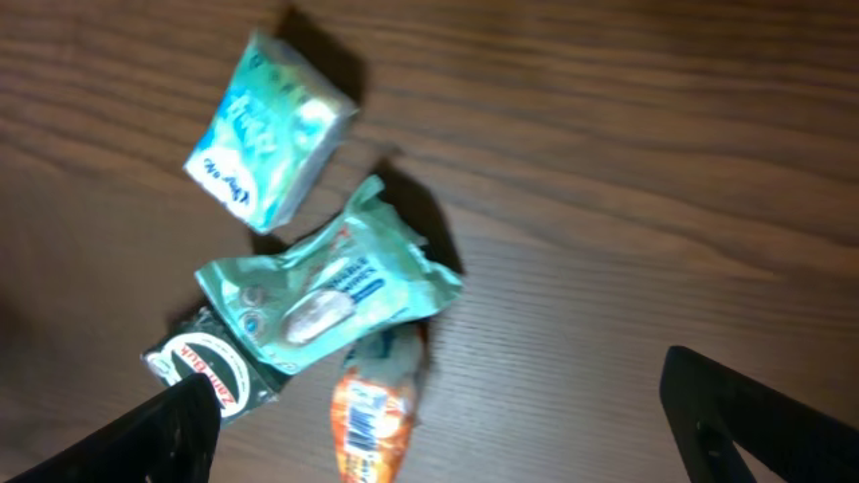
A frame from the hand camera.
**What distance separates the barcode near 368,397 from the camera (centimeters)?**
19.1 centimeters

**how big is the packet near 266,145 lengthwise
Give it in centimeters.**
7.6 centimeters

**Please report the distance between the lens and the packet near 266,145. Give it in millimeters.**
184 millimeters

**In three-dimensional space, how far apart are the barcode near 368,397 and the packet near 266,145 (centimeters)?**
11.8 centimeters

